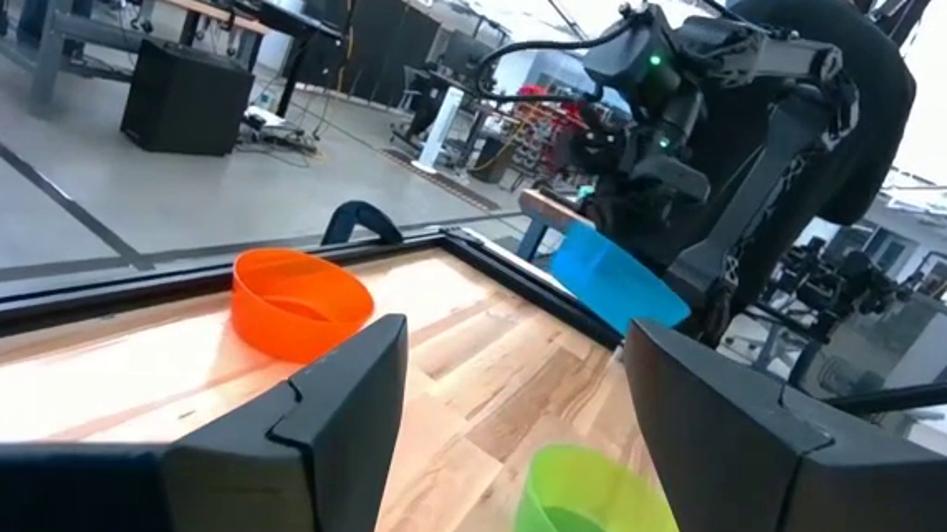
wrist-cam vertical offset from the tool axis to the green bowl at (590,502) (millimetres; positive means up) = -260
remaining end effector advance to the green bowl (millimetres) = 215
lateral correction for the green bowl = right
